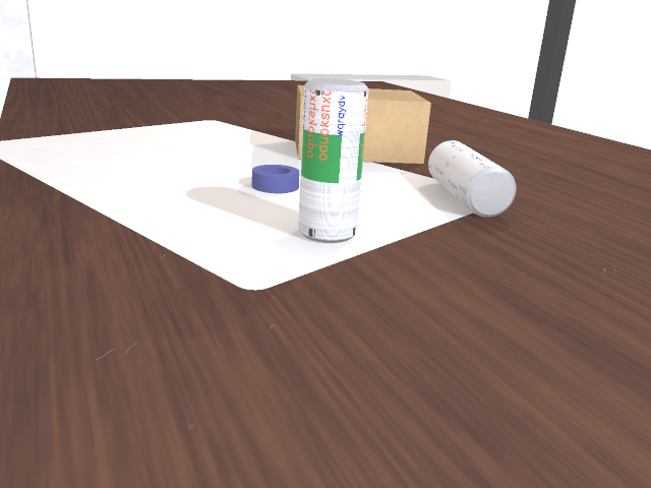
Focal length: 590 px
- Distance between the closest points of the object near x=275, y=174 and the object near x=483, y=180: 15.8 centimetres
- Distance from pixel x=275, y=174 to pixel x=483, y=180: 22.0 centimetres
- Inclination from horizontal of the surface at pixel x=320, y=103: 90 deg
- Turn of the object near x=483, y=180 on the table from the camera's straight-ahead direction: 9 deg
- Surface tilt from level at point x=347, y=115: 90 deg
